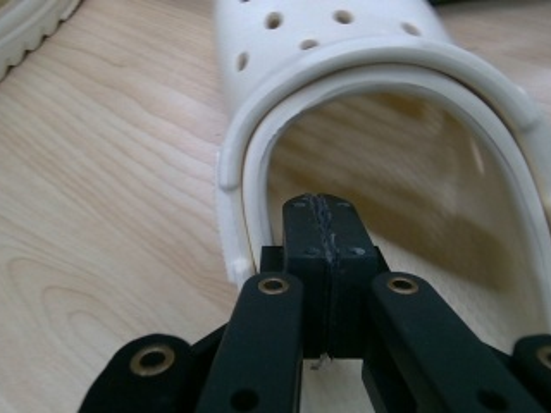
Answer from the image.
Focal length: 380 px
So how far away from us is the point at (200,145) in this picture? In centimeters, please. about 20.6 centimeters
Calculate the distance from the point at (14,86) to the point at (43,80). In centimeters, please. about 2.1 centimeters
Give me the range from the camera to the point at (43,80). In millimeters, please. about 249 millimeters
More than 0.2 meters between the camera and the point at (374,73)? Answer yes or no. no
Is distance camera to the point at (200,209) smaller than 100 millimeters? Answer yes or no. no
